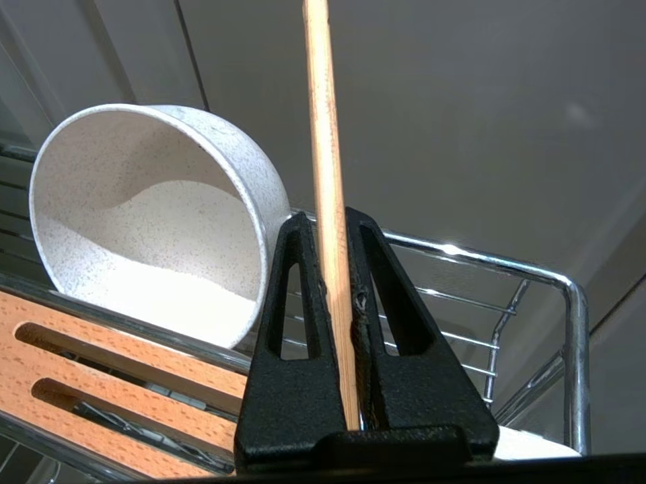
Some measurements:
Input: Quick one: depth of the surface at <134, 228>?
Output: 9.3 in
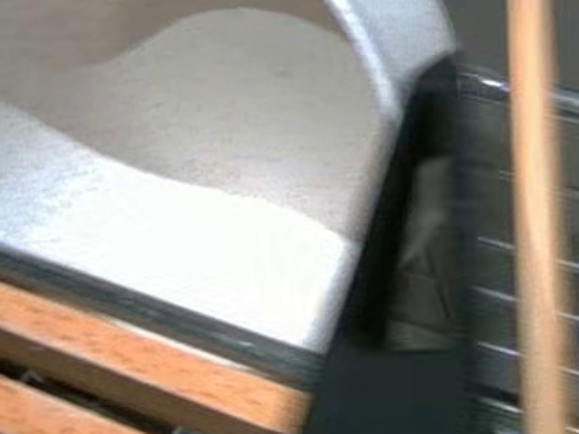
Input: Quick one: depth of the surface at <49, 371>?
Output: 7.5 in
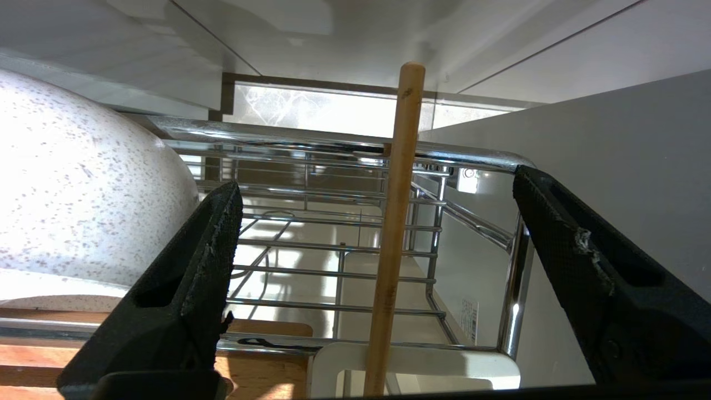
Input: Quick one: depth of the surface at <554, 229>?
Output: 3.7 in
